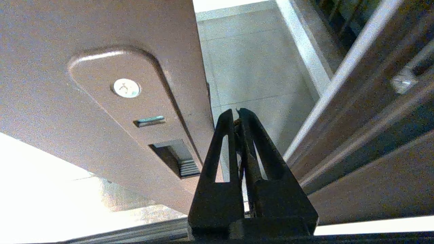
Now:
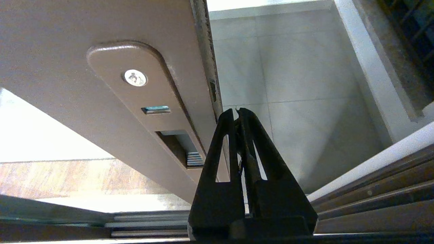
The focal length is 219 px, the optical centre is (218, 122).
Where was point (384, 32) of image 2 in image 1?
[317, 28]
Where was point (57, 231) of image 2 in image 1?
out of view
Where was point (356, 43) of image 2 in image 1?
[298, 40]
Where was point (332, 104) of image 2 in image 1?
[281, 100]
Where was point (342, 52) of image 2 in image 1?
[287, 50]
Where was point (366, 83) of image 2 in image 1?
[310, 78]
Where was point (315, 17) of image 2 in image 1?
[260, 17]
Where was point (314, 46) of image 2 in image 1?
[261, 46]
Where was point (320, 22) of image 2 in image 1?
[266, 23]
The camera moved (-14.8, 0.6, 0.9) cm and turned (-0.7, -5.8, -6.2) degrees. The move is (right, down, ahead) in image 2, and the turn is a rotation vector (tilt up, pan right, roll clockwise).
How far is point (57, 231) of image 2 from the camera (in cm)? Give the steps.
Same point in image 1: out of view, so can't triangulate
Depth ≈ 80.1 cm
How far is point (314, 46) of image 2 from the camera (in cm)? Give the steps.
Same point in image 1: (261, 46)
Lens distortion: small
With the camera's turn undone = (261, 46) rotated by (0.7, 5.8, 6.2) degrees = (293, 47)
Disparity in x = 293 - 314 = -21 px
Pixels from centre = 293 - 218 = 75 px
Depth = (focal length × move right - pixels from centre × move ahead) / disparity = (219 × (-14.8) - 75 × 0.9) / (-21) = (-3241.2 - 67.5) / (-21) = -3308.7 / (-21) = 157.6 cm
